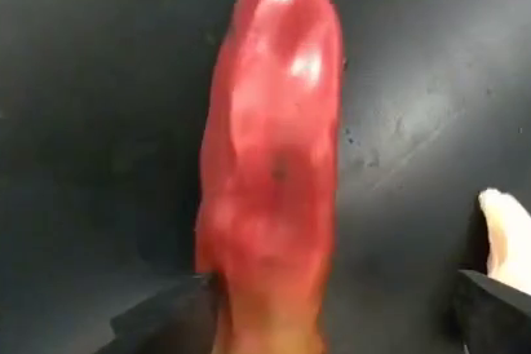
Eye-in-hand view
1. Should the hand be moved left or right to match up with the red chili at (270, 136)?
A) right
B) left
B
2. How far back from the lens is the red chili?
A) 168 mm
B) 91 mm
B
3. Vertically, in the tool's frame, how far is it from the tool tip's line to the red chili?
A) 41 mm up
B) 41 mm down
A
